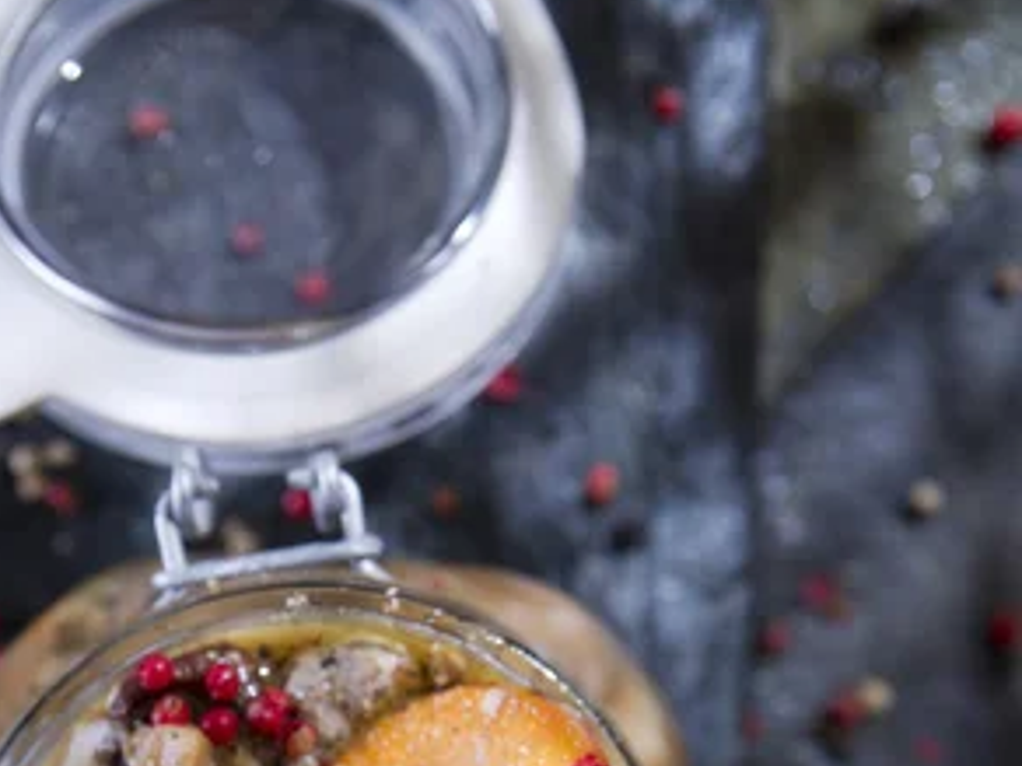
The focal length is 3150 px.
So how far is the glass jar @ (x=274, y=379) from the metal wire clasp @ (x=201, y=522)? Estimated: 1.2 inches.
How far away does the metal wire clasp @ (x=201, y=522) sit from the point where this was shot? The metal wire clasp @ (x=201, y=522) sits about 17.6 inches away.
